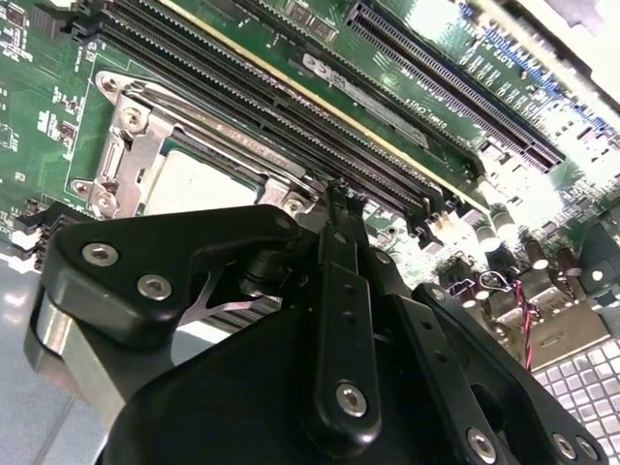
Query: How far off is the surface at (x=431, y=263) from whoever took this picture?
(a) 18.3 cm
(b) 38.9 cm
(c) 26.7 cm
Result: (a) 18.3 cm
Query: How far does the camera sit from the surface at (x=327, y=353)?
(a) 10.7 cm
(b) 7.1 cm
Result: (b) 7.1 cm
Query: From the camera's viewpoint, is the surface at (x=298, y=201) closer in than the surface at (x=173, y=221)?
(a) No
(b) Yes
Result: (a) No
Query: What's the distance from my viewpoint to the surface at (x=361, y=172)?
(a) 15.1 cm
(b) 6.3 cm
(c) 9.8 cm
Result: (a) 15.1 cm
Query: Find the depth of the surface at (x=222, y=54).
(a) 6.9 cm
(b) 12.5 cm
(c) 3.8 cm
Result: (b) 12.5 cm
